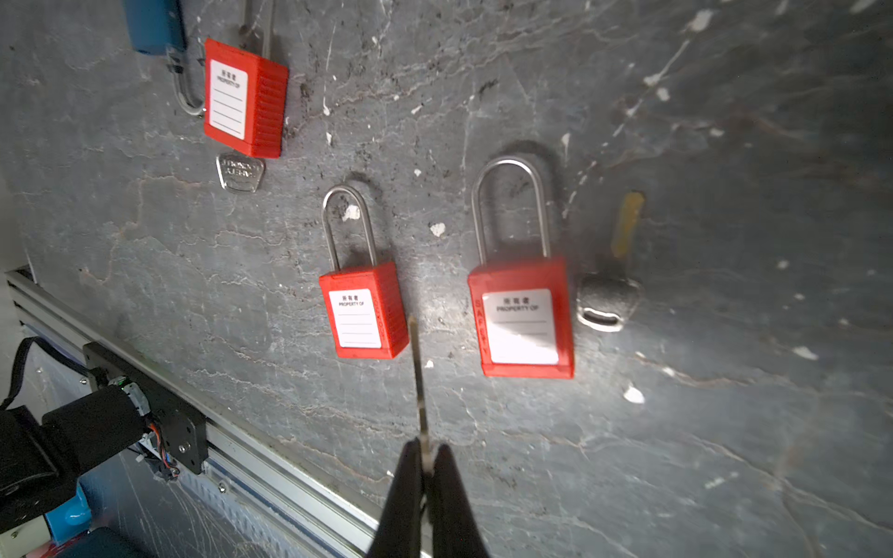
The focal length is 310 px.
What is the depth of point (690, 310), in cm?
12.1
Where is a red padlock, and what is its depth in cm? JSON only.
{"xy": [519, 291], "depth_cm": 12.6}
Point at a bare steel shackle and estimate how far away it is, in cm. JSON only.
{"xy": [509, 159], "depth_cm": 12.5}
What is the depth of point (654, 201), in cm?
11.7
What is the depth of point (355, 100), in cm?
15.7
